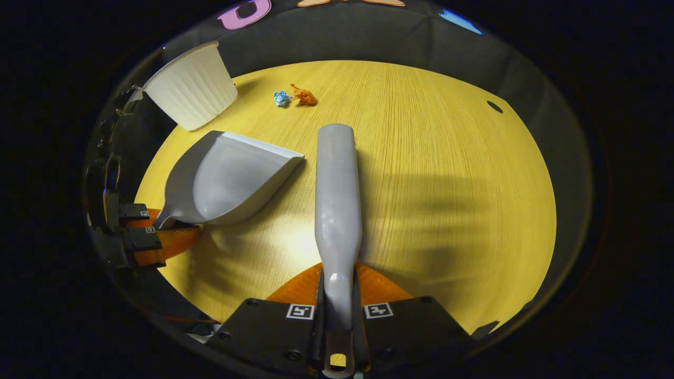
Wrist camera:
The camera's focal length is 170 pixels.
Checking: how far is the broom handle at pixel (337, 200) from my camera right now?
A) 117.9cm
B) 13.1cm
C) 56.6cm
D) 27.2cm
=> B) 13.1cm
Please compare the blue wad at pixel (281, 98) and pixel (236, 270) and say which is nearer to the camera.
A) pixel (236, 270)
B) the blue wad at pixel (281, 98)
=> A) pixel (236, 270)
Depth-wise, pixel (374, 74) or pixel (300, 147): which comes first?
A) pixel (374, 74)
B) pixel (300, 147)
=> B) pixel (300, 147)
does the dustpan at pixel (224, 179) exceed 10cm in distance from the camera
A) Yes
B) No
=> A) Yes
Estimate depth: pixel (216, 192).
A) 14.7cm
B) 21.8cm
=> B) 21.8cm
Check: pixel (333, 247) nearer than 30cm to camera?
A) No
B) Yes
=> B) Yes
